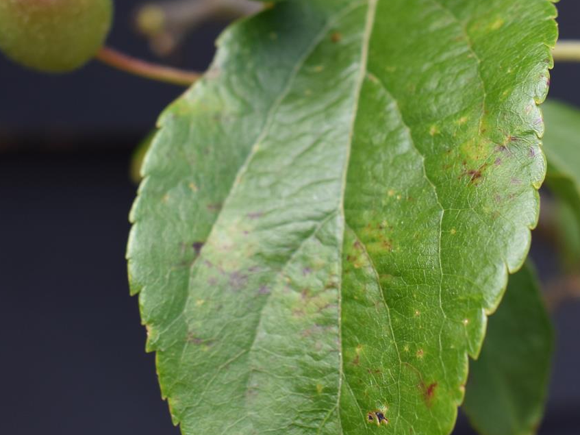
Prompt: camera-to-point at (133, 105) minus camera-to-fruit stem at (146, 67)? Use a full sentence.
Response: The extra depth of the point at (133, 105) over the fruit stem at (146, 67) is 16.9 cm.

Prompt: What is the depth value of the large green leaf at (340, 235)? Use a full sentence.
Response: From the look of it, the large green leaf at (340, 235) is 14.4 cm from the camera.

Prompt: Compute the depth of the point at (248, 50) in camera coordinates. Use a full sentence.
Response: Measured from the camera, the point at (248, 50) is 16.5 cm away.

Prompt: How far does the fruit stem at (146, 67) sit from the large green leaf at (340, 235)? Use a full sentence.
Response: Between the large green leaf at (340, 235) and the fruit stem at (146, 67), the distance is 4.8 cm.

